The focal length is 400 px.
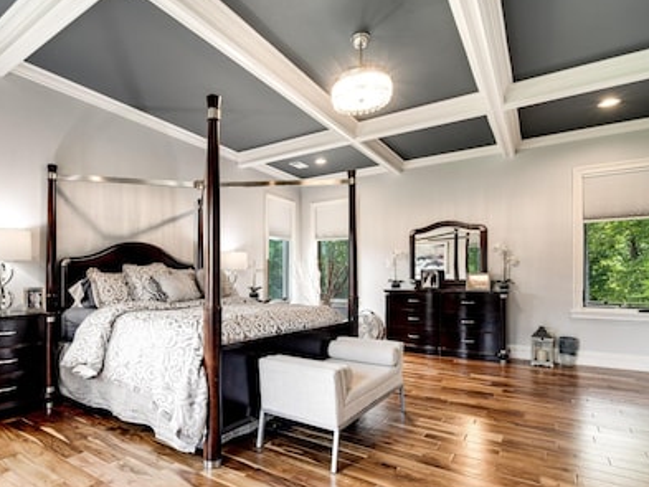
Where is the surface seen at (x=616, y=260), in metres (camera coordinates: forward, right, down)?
(5.78, 3.54, 0.26)

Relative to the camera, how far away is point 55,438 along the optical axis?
7.94ft

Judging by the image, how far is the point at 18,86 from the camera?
3332 millimetres

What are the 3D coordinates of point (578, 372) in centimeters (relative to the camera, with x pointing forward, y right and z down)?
(525, 291, 156)

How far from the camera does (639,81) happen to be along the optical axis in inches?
171

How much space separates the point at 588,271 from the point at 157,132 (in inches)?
227

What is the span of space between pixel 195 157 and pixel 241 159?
91 centimetres

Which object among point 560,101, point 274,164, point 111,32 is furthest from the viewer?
point 274,164

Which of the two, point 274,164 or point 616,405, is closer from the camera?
point 616,405

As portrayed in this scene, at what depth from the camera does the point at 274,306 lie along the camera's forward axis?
3.74 metres

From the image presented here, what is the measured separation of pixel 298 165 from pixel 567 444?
4986 millimetres

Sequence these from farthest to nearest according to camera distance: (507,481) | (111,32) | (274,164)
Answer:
(274,164)
(111,32)
(507,481)

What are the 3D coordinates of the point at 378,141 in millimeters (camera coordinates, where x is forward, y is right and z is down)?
(5821, 645, -1359)

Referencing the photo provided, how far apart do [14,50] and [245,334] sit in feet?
9.29

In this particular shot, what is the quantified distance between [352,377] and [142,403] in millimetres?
1499

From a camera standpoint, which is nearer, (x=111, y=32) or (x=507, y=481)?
(x=507, y=481)

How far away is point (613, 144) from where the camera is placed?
5.82m

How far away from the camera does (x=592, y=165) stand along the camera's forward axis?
5.89 metres

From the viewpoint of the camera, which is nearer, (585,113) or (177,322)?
(177,322)

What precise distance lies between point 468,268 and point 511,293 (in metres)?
0.64

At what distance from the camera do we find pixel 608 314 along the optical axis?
5642 mm

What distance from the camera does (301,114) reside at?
4.76 metres

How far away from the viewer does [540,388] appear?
441 centimetres
